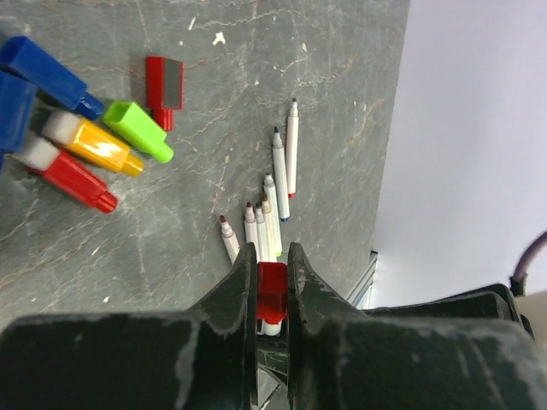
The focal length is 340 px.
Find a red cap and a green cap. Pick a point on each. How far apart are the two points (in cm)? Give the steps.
Red cap: pixel (67, 174), depth ≈ 12.2 cm
Green cap: pixel (124, 117), depth ≈ 13.7 cm
Offset in the image plane ≈ 2.9 cm
Depth offset = 13.7 − 12.2 = 1.5 cm
Total distance = √(offset in the image plane² + depth offset²) = √(2.9² + 1.5²) = 3.3 cm
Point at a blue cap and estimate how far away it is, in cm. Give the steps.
Position in the image: (18, 93)
Opposite edges: (18, 78), (18, 150)
Size in the image = 150 − 78 = 72 px
Physical size ≈ 2.3 cm
Distance = focal length × physical size / size in the image = 340 × 2.3 / 72 = 10.9 cm
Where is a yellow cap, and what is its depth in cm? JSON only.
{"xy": [133, 166], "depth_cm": 14.8}
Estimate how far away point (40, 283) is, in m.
0.134
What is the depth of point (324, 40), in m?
0.312
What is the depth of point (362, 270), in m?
0.675
